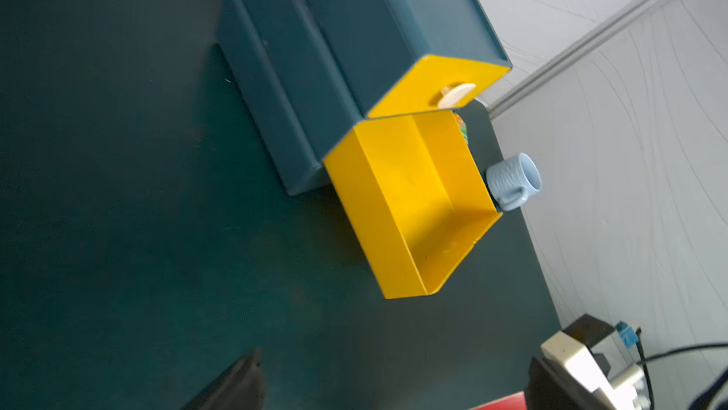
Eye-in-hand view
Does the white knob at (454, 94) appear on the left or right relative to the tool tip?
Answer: Right.
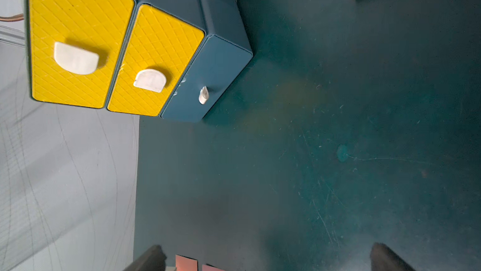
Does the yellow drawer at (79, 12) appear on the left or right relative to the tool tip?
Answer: Left.
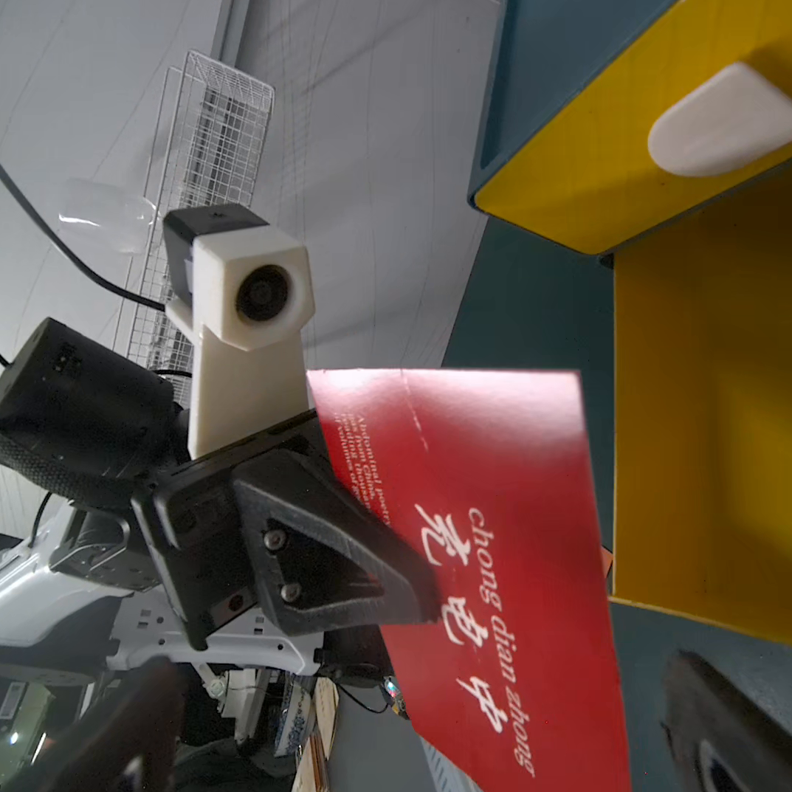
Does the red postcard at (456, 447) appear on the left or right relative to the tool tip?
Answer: Right.
